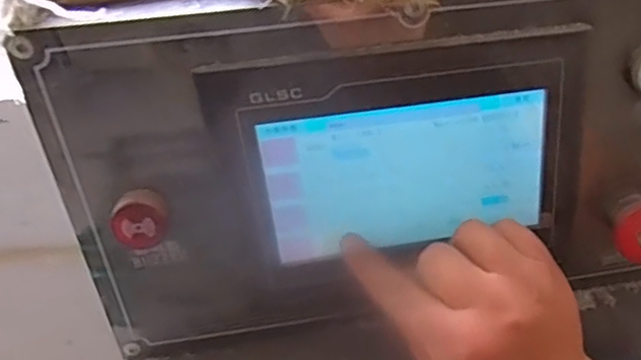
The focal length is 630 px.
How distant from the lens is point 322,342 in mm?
390

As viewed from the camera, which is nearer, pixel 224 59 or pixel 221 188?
pixel 224 59

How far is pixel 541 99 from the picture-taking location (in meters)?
0.33

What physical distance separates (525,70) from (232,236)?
18.4 centimetres

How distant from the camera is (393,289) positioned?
1.045ft

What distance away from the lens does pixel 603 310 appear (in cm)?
38.4

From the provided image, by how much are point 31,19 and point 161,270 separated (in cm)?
14.5

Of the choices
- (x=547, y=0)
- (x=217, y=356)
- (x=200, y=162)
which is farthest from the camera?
(x=217, y=356)

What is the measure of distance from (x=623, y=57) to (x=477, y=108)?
0.281 feet

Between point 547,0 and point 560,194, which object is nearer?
point 547,0

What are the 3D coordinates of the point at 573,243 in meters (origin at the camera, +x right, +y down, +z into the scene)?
(0.159, 0.040, 0.378)

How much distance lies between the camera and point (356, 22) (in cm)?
31.2

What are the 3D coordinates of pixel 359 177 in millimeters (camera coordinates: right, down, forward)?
(22, -1, 346)

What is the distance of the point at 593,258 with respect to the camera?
15.10 inches

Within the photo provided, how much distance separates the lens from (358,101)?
1.065ft

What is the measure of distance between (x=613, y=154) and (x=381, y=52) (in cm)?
15.5

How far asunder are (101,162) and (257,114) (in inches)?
3.27

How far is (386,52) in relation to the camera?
315mm

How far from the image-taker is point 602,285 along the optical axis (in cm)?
40.0

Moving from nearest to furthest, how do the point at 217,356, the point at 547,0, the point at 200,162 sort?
the point at 547,0, the point at 200,162, the point at 217,356

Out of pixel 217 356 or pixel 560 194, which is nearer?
pixel 560 194

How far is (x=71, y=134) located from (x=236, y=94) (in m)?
0.08

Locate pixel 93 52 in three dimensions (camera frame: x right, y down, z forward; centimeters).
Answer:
(-10.4, -5.9, 31.3)
